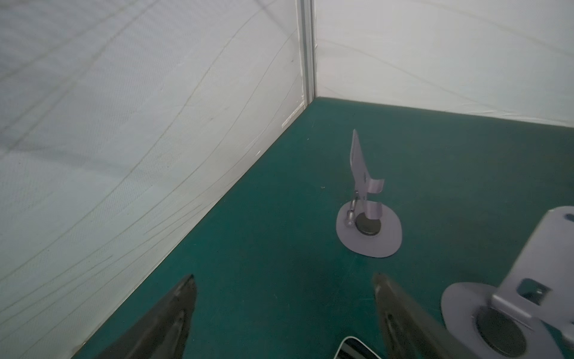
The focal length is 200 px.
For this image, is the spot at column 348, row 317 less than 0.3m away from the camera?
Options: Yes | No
Yes
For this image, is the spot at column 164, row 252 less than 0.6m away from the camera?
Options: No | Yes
Yes
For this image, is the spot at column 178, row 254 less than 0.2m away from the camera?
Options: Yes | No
No
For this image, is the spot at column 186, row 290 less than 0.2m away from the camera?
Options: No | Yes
Yes
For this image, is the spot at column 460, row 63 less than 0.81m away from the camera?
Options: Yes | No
Yes
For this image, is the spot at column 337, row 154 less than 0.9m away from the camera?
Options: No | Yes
Yes
